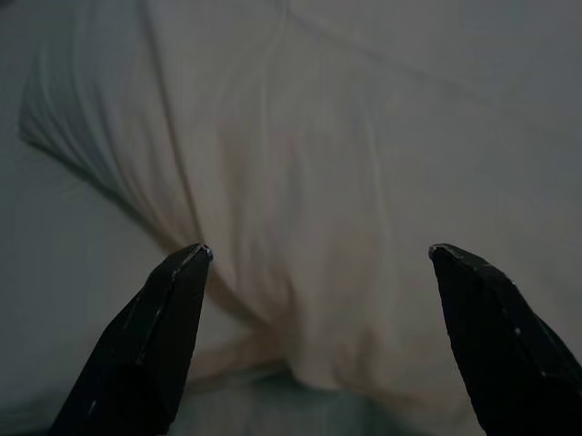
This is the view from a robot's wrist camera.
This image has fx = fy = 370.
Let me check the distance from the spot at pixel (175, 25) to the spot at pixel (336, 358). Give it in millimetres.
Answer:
269 mm.
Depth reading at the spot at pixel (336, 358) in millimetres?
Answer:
222 mm.
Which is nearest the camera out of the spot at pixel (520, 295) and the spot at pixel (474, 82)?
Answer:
The spot at pixel (520, 295).
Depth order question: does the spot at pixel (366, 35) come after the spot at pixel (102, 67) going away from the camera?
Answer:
No.
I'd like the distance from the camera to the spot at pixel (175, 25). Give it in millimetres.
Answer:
285 mm.
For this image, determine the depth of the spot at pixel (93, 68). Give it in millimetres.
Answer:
309 mm.
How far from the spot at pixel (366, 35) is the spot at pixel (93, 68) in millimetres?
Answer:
225 mm.
